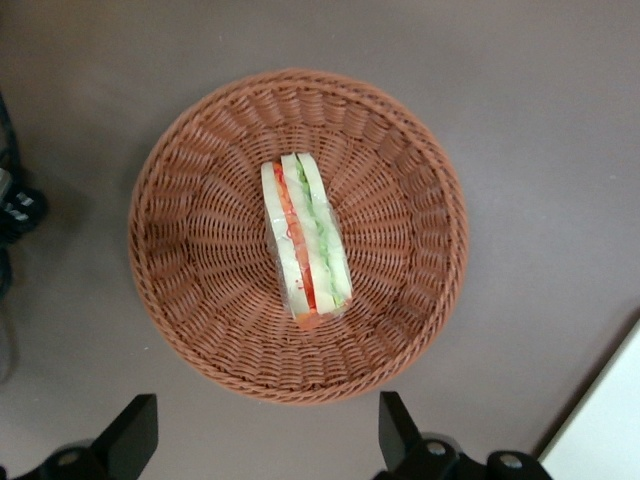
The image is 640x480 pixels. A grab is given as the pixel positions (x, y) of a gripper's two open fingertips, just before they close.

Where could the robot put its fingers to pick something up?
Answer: [[257, 263], [364, 236]]

